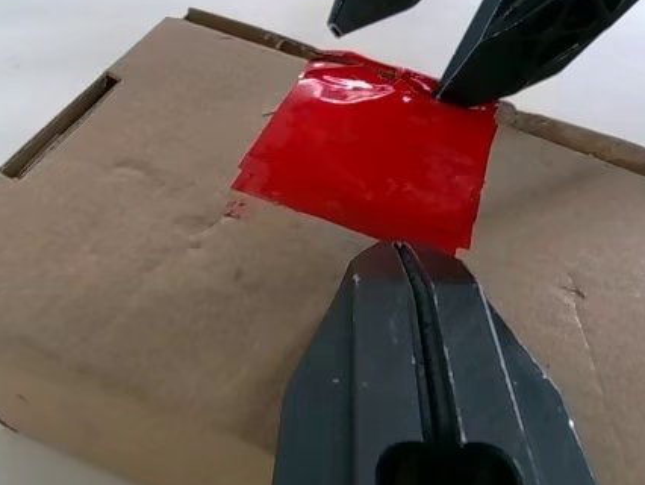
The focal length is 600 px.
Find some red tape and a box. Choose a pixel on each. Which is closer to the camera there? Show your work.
Red tape: at (361, 149), depth ≈ 12.6 cm
Box: at (124, 306), depth ≈ 9.4 cm
Compare the depths: 9.4 < 12.6
Answer: box
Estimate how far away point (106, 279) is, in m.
0.097
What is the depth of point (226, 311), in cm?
9.6
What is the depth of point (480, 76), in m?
0.145
